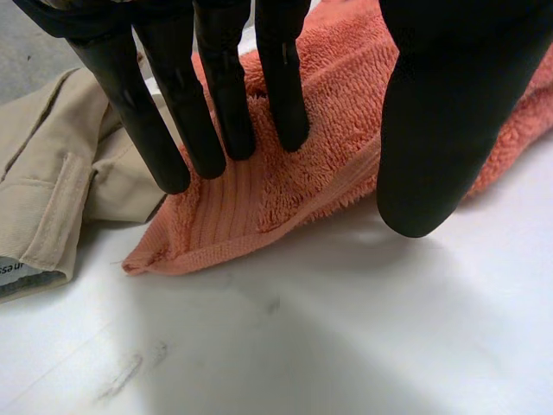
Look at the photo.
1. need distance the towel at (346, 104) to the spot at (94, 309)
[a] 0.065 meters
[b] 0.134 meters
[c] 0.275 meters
b
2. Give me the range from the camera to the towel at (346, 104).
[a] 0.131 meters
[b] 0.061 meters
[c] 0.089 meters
a
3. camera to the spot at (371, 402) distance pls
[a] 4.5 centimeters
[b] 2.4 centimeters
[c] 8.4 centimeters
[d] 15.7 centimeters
c
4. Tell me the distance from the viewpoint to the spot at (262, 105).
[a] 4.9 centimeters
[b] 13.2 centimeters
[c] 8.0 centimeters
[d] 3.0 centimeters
b
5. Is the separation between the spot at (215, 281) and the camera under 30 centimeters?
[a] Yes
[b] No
a
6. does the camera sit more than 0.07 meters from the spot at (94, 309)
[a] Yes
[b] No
a
